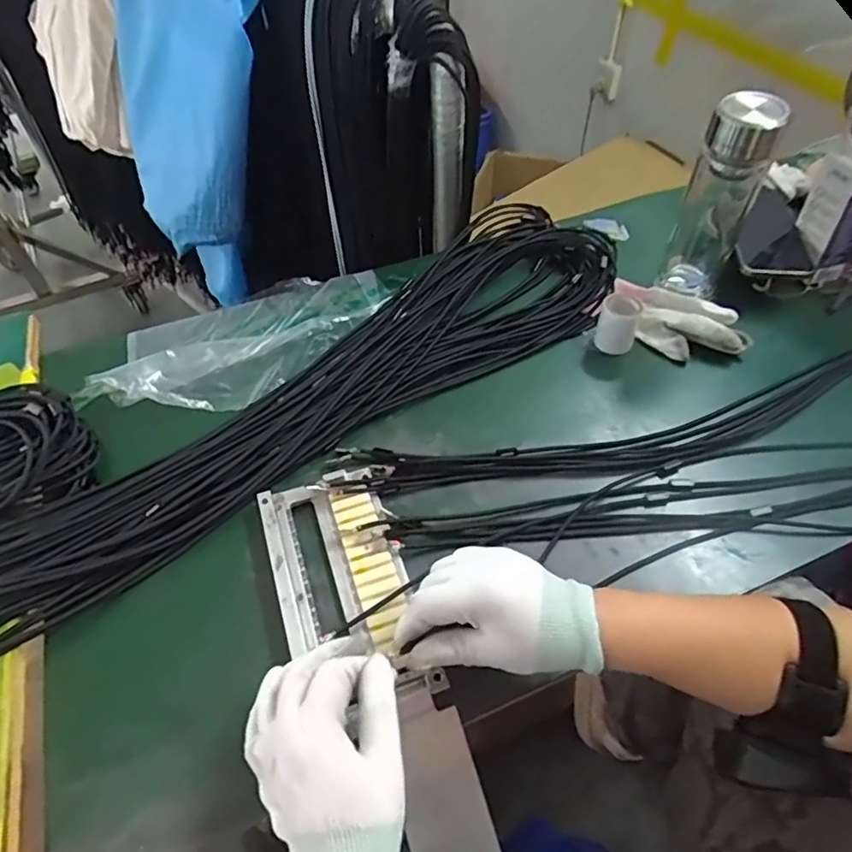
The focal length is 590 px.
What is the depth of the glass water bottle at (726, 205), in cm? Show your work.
Endpoints: (762, 92), (677, 292)
Real span ≈ 22.6 cm
Span in the image = √((762 - 677)² + (292 - 92)²) = 217 px
Depth = focal length · real span / span in the image = 590 · 22.6 / 217 = 61.4 cm
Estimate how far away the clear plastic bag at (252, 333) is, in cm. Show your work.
Endpoints: (73, 395), (393, 294)
Real span ≈ 35.6 cm
Span in the image = √((393 - 73)² + (395 - 294)²) = 336 px
Depth = focal length · real span / span in the image = 590 · 35.6 / 336 = 62.5 cm
